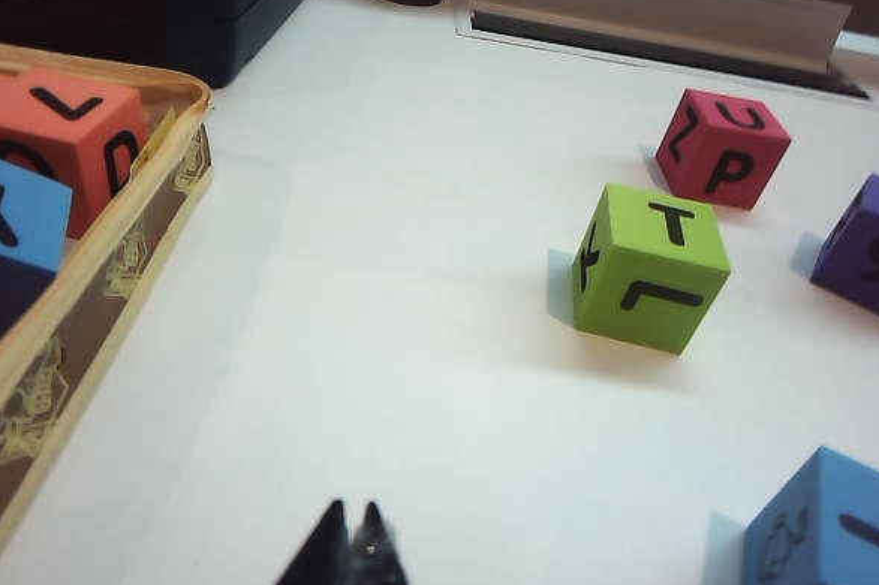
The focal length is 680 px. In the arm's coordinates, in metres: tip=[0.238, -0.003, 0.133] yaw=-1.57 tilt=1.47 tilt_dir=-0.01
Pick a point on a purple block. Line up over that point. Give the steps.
Purple block: pixel (855, 243)
Where the gripper would land: below the image
Error right in the image ≈ 0.245 m
Error up in the image ≈ 0.241 m
Image right, in the arm's axes = (cos(yaw), sin(yaw)) = (cos(-1.57), sin(-1.57)) = (0.001, -1.000)
Image up, in the arm's axes = (-sin(yaw), cos(yaw)) = (1.000, 0.001)
Move = error right × image right + error up × image up = 0.245 × (0.001, -1.000) + 0.241 × (1.000, 0.001) = (0.241, -0.245) m
New position = tip + move = (0.238, -0.003) + (0.241, -0.245) = (0.479, -0.248) m
Length of the move = √(0.241² + (-0.245)²) = 0.344 m
Lined up before the move (within 0.02 m)? 0.344 ≥ 0.02, so no
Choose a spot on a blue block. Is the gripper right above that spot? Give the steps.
Blue block: pixel (819, 539)
Where the gripper would land: below the image
Error right in the image ≈ 0.130 m
Error up in the image ≈ 0.055 m
Image right, in the arm's axes = (cos(yaw), sin(yaw)) = (cos(-1.57), sin(-1.57)) = (0.001, -1.000)
Image up, in the arm's axes = (-sin(yaw), cos(yaw)) = (1.000, 0.001)
Move = error right × image right + error up × image up = 0.130 × (0.001, -1.000) + 0.055 × (1.000, 0.001) = (0.055, -0.130) m
New position = tip + move = (0.238, -0.003) + (0.055, -0.130) = (0.293, -0.133) m
Length of the move = √(0.055² + (-0.130)²) = 0.141 m
Lined up (within 0.02 m)? 0.141 ≥ 0.02, so no
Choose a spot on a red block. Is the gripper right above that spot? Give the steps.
Red block: pixel (722, 147)
Where the gripper would land: below the image
Error right in the image ≈ 0.194 m
Error up in the image ≈ 0.312 m
Image right, in the arm's axes = (cos(yaw), sin(yaw)) = (cos(-1.57), sin(-1.57)) = (0.001, -1.000)
Image up, in the arm's axes = (-sin(yaw), cos(yaw)) = (1.000, 0.001)
Move = error right × image right + error up × image up = 0.194 × (0.001, -1.000) + 0.312 × (1.000, 0.001) = (0.312, -0.194) m
New position = tip + move = (0.238, -0.003) + (0.312, -0.194) = (0.550, -0.197) m
Length of the move = √(0.312² + (-0.194)²) = 0.367 m
Lined up (within 0.02 m)? 0.367 ≥ 0.02, so no
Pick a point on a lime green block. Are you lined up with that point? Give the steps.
Lime green block: pixel (650, 268)
Where the gripper would land: below the image
Error right in the image ≈ 0.114 m
Error up in the image ≈ 0.176 m
Image right, in the arm's axes = (cos(yaw), sin(yaw)) = (cos(-1.57), sin(-1.57)) = (0.001, -1.000)
Image up, in the arm's axes = (-sin(yaw), cos(yaw)) = (1.000, 0.001)
Move = error right × image right + error up × image up = 0.114 × (0.001, -1.000) + 0.176 × (1.000, 0.001) = (0.176, -0.114) m
New position = tip + move = (0.238, -0.003) + (0.176, -0.114) = (0.414, -0.117) m
Length of the move = √(0.176² + (-0.114)²) = 0.210 m
Lined up (within 0.02 m)? 0.210 ≥ 0.02, so no
